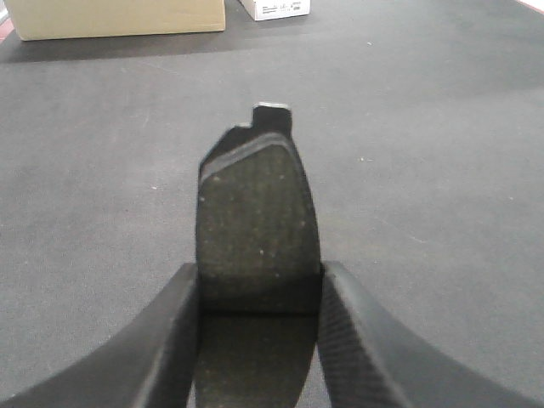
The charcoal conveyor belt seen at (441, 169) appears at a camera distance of 55.6 centimeters.
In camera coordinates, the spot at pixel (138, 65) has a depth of 84.4 centimeters.
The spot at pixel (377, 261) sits 43.8 centimeters from the camera.
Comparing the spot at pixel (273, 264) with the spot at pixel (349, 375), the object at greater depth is the spot at pixel (273, 264).
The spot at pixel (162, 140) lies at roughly 62.9 centimeters from the camera.
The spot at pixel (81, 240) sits 47.1 centimeters from the camera.
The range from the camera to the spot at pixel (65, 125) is 67.1 centimeters.
